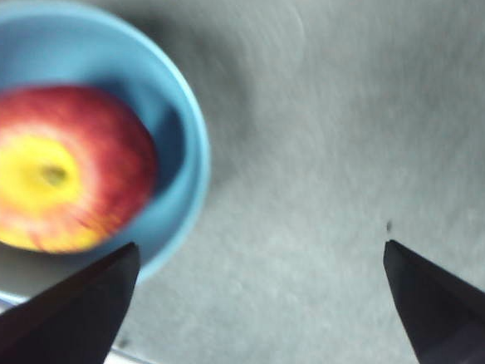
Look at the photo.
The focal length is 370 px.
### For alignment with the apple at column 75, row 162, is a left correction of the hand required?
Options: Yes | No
Yes

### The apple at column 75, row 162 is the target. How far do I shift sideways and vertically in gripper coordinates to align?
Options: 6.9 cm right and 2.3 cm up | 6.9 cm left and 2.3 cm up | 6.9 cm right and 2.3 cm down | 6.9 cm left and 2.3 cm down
6.9 cm left and 2.3 cm up

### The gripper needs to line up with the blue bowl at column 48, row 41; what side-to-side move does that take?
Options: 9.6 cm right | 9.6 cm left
9.6 cm left

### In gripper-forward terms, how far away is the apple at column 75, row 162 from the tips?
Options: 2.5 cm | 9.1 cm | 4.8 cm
2.5 cm

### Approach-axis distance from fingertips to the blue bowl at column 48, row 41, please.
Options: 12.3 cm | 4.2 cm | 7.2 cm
7.2 cm

